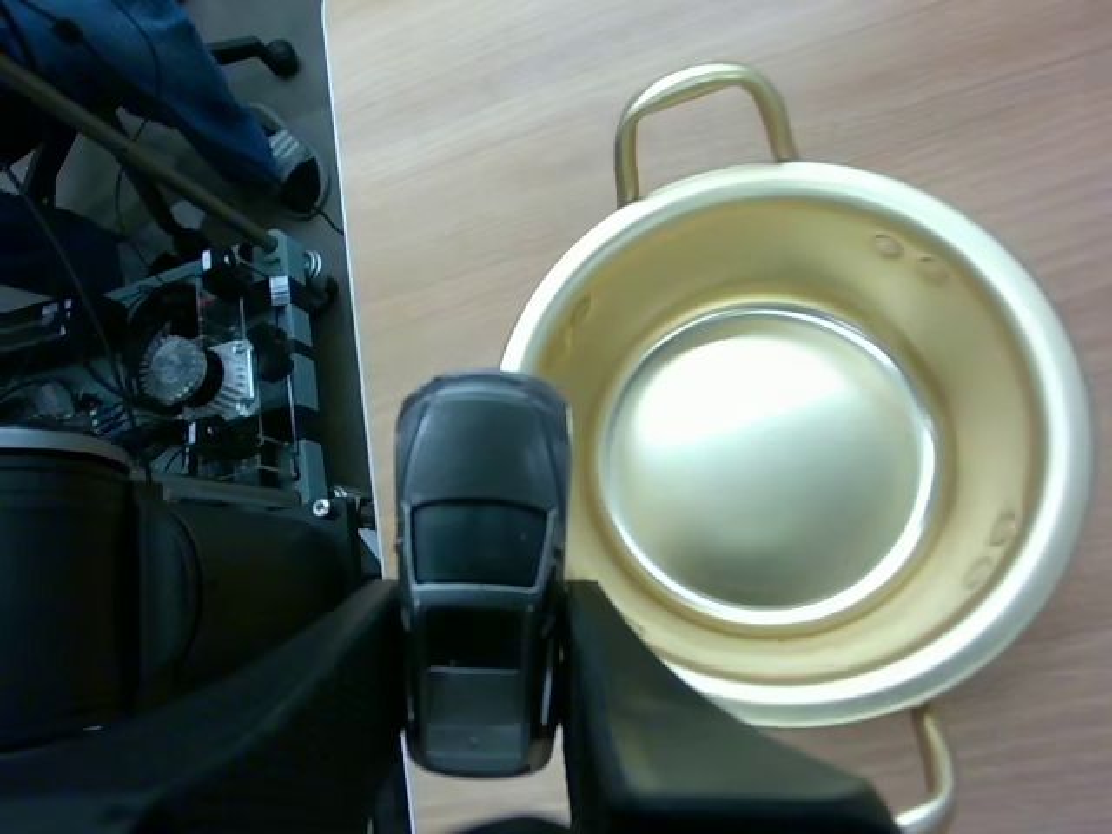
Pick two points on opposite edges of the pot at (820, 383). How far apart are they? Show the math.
True size ≈ 15.8 cm
Edges: (554, 265), (1049, 595)
Apparent size = √((1049 - 554)² + (595 - 265)²) = 595 px
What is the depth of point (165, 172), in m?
0.811
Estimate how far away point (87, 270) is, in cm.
112.3
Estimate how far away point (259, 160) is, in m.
1.049
